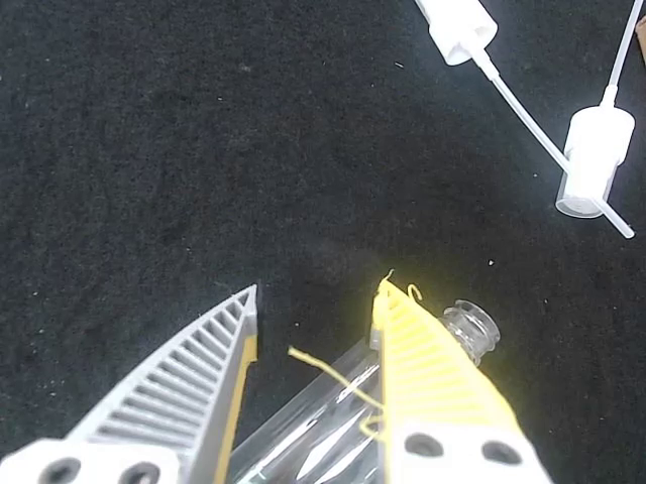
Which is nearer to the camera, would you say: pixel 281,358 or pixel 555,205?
pixel 281,358
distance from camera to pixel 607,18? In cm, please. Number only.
22.2
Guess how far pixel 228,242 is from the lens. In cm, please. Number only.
17.2
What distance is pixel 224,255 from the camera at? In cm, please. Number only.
17.0
